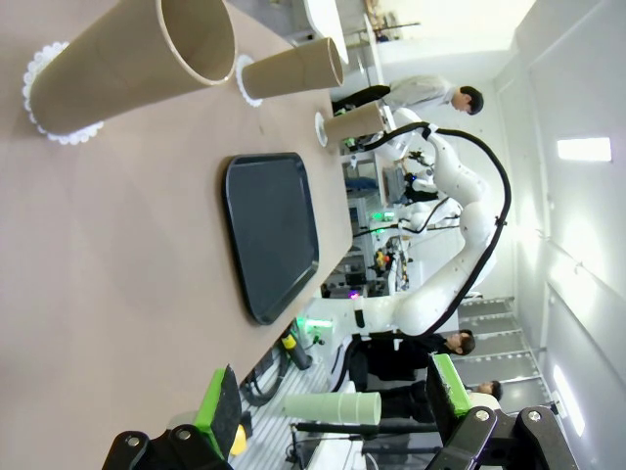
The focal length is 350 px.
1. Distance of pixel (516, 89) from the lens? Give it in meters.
3.431 m.
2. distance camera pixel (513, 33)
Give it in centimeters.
305.4 cm.
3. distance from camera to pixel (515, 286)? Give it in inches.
182.5 in.
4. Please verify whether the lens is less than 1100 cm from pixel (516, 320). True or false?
True.
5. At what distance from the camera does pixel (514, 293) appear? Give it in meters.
4.668 m.
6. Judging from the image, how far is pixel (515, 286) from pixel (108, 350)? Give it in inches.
213.7 in.
